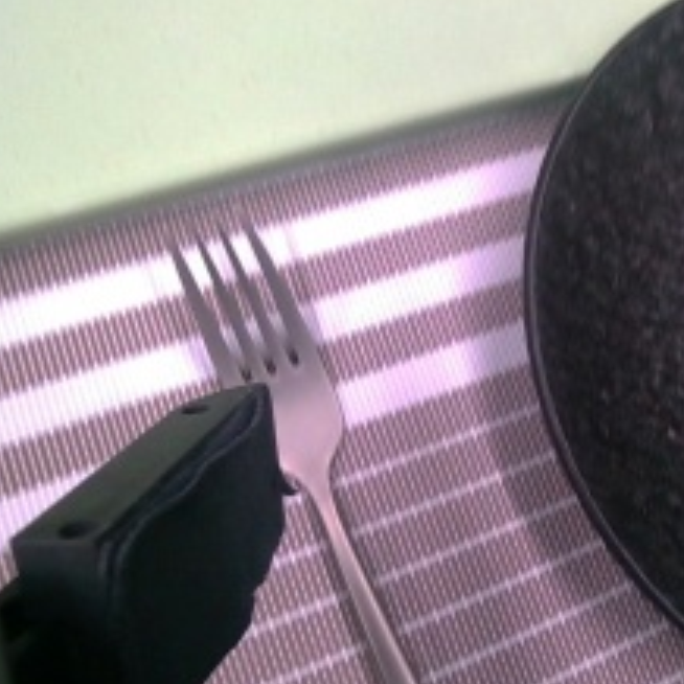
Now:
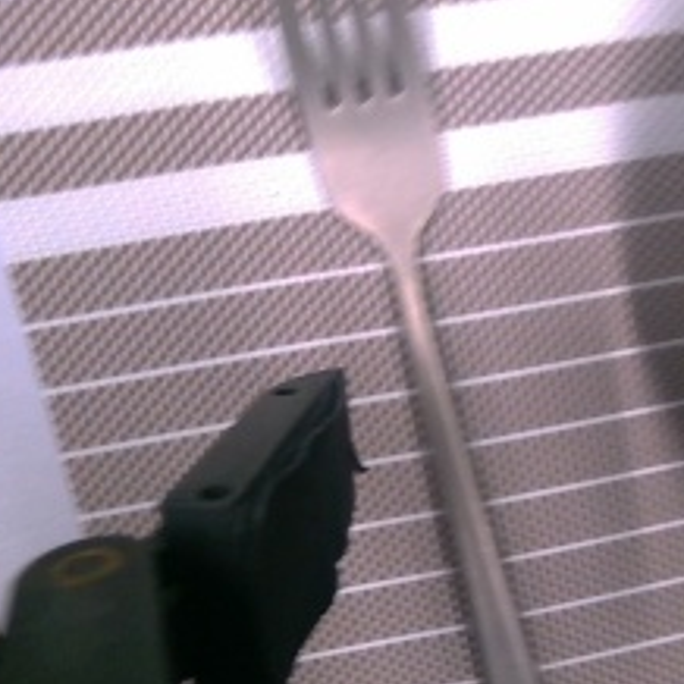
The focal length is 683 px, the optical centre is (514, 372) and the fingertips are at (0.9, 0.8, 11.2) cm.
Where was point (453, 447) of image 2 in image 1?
[384, 635]
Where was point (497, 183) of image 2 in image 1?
[385, 414]
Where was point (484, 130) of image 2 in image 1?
[369, 378]
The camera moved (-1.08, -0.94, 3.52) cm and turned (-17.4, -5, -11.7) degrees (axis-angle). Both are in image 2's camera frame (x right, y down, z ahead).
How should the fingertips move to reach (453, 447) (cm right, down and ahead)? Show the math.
Same point in image 1: (384, 635)
Lens distortion: small
Without the rotation = (384, 635) rotated by (17.4, 5, 11.7) degrees = (424, 392)
Shift in y = 392 − 447 = -55 px
Pixels from centre = 392 − 372 = 20 px
Depth = (focal length × move down − pixels from centre × move ahead) ÷ shift = (683 × (-0.94) − 20 × 3.52) ÷ (-55) = (-642.02 − 70.4) ÷ (-55) = -712.42 ÷ (-55) = 13.0 cm
Right of the camera = (x − centre x) × depth ÷ focal length = (453 − 514) × 13.0 ÷ 683 = -1.2 cm
Down from the camera = (y − centre y) × depth ÷ focal length = (447 − 372) × 13.0 ÷ 683 = 1.4 cm
Offset = (right, down, depth) − fingertips = (-1.2, 1.4, 13.0) − (0.9, 0.8, 11.2) = (-2.1, 0.6, 1.8) cm
Would the fingertips close on that exact spot? maybe
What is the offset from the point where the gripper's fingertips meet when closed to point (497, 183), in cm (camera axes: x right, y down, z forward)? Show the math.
Same point in image 1: (385, 414)
Lens distortion: small
Without the rotation = (385, 414) rotated by (17.4, 5, 11.7) degrees = (458, 183)
Shift in x = 458 − 497 = -39 px
Pixels from centre = 458 − 514 = -56 px
Depth = (focal length × move right − pixels from centre × move ahead) ÷ shift = (683 × (-1.08) − (-56) × 3.52) ÷ (-39) = (-737.64 − (-197.12)) ÷ (-39) = -540.52 ÷ (-39) = 13.9 cm
Right of the camera = (x − centre x) × depth ÷ focal length = (497 − 514) × 13.9 ÷ 683 = -0.3 cm
Down from the camera = (y − centre y) × depth ÷ focal length = (183 − 372) × 13.9 ÷ 683 = -3.8 cm
Offset = (right, down, depth) − fingertips = (-0.3, -3.8, 13.9) − (0.9, 0.8, 11.2) = (-1.2, -4.6, 2.7) cm
Would the fingertips close on that exact spot? no
